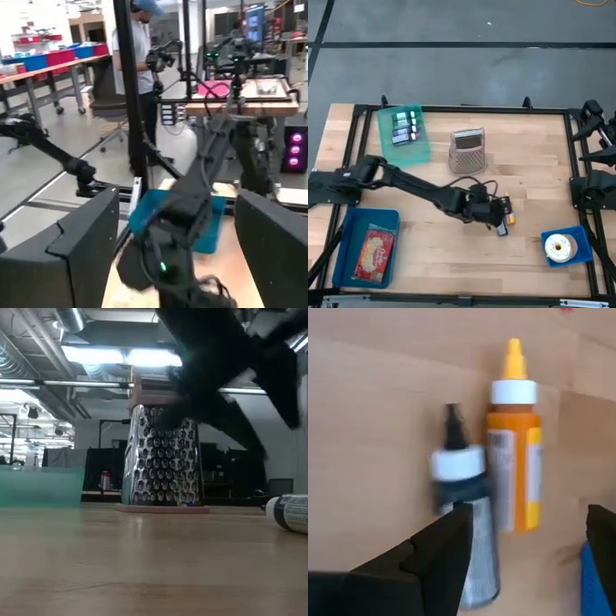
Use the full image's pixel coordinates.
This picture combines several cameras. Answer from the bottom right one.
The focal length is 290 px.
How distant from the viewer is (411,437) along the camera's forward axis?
0.174 m

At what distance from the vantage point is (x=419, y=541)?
0.075 meters

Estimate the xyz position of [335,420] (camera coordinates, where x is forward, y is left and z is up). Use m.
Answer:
(0.153, 0.062, 0.020)

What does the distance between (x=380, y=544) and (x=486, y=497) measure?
0.067 m

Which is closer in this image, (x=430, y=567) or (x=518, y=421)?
(x=430, y=567)

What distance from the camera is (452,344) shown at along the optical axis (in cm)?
17.7

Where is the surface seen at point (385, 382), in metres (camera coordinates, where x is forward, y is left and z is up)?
(0.162, 0.040, 0.042)

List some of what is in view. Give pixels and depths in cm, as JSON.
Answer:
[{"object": "white collar", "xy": [458, 464], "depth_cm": 16.2}]

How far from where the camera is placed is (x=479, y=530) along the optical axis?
17.1cm

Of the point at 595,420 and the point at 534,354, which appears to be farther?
the point at 595,420

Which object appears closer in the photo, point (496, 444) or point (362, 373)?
point (362, 373)

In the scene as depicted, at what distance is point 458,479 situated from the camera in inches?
6.37

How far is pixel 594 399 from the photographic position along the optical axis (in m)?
0.255

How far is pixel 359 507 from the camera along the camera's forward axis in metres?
0.166

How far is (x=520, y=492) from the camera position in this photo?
0.186m

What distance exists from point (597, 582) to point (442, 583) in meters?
0.249

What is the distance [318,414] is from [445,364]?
0.244 feet

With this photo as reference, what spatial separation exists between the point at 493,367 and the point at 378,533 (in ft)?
0.415
